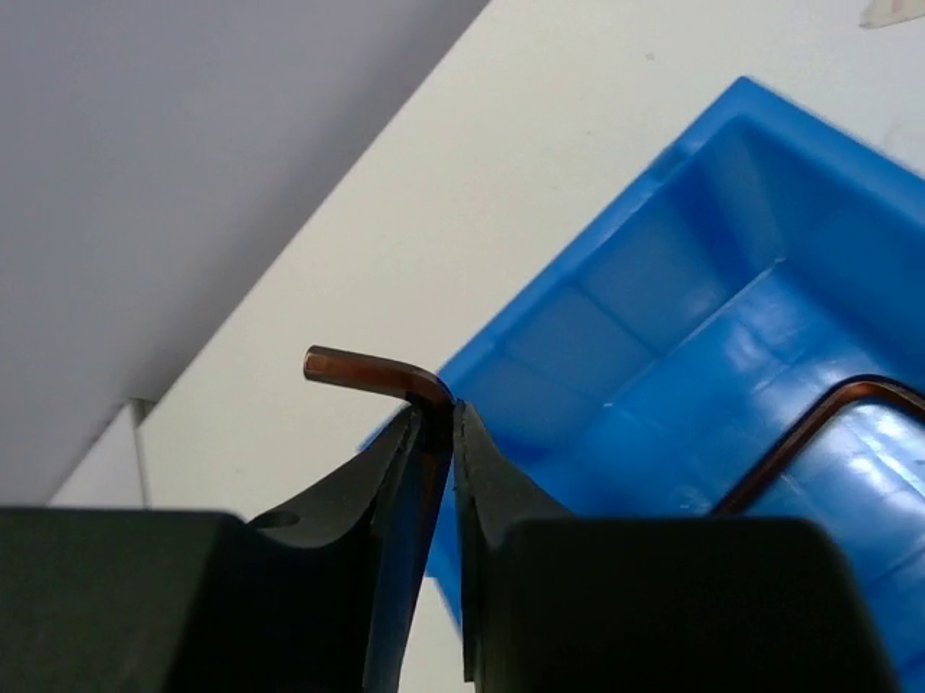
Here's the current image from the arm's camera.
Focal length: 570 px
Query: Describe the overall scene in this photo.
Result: A black two-fingered gripper holds a bent, coppery-brown rod over a pale surface. Beside it is a blue plastic container with another bent rod lying inside. A plain grey area fills the upper left corner.
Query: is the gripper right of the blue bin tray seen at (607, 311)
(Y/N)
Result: N
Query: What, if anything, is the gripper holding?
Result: It is holding a thin, dark brownish rod with a bent end between its two black jaws.
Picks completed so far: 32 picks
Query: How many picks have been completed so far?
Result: 32 picks have been completed so far.
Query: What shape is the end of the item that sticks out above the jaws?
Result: Bent, like an L
